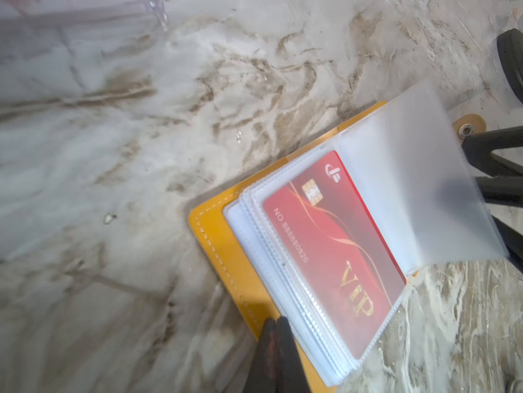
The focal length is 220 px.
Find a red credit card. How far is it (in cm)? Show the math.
Pixel: (317, 212)
Edges: (297, 176), (382, 323)
Size in the image = sqrt((382 - 297)**2 + (323 - 176)**2) = 170 px
Physical size ~ 8.3 cm
Depth = focal length * physical size / size in the image = 220 * 8.3 / 170 = 10.7 cm
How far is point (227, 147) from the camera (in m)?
0.107
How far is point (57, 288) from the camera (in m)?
0.072
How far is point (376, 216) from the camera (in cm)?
13.3
